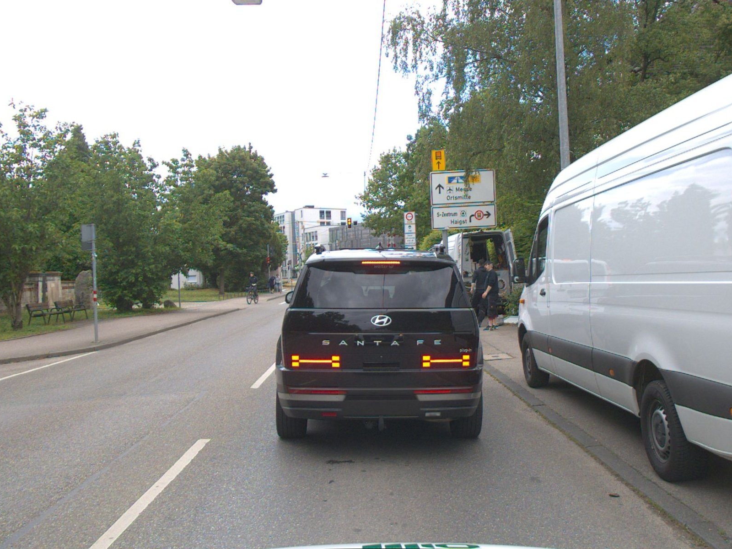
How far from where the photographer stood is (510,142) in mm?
19317

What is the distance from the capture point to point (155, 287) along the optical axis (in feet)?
108

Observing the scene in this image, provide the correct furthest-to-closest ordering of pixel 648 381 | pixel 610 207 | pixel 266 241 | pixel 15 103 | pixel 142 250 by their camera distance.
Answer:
pixel 266 241 > pixel 142 250 > pixel 15 103 > pixel 610 207 > pixel 648 381

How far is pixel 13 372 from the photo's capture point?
46.5 feet

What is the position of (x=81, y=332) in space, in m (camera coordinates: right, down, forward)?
(-8.89, 1.72, 23.27)

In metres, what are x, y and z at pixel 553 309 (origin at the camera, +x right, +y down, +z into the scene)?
(2.11, 0.38, 8.27)

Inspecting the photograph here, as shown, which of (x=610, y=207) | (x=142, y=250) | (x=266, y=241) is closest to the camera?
(x=610, y=207)

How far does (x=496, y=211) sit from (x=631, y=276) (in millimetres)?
17014

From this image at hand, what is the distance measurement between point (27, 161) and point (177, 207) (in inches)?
601

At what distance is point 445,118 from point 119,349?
12867mm

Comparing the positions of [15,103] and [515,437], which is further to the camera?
[15,103]

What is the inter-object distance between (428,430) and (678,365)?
213cm

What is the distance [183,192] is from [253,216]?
23.6m

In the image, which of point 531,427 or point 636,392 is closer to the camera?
point 636,392

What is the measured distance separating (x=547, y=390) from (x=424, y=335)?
3.80 meters

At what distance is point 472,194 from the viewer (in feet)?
74.8

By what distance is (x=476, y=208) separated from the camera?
2279 cm

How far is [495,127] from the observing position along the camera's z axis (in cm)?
2046

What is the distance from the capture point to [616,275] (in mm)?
6257

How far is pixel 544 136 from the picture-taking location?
19299 millimetres

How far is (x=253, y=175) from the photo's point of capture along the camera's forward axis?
5932 cm

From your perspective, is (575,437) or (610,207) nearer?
(610,207)

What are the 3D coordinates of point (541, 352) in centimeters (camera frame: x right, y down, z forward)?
(217, 91, 908)
